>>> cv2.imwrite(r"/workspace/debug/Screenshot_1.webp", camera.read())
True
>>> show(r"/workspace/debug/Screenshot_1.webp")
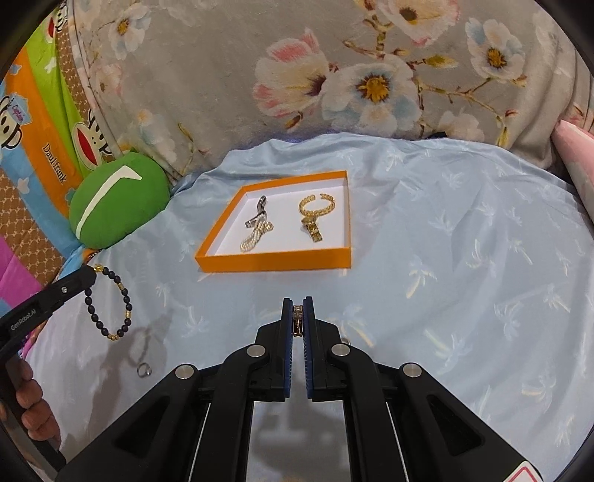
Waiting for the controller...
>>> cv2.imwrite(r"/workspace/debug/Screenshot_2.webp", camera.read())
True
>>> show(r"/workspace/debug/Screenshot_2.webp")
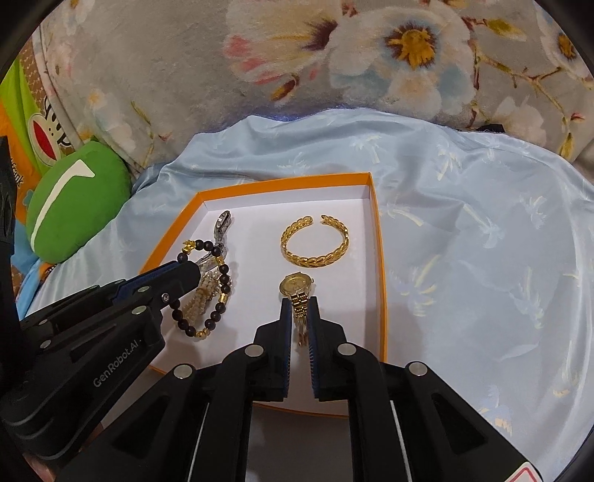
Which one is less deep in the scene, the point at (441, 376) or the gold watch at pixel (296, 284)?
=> the point at (441, 376)
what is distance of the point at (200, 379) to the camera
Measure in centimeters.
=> 6.6 cm
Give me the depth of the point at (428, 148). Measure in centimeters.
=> 20.5 cm
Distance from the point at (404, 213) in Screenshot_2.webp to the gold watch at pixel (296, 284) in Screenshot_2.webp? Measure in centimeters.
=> 12.3 cm
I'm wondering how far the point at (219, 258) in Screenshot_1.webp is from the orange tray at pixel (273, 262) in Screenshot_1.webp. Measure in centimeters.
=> 7.3 cm
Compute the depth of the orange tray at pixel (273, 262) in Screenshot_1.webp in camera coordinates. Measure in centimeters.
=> 27.3 cm
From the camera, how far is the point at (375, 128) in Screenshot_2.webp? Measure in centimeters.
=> 24.0 cm
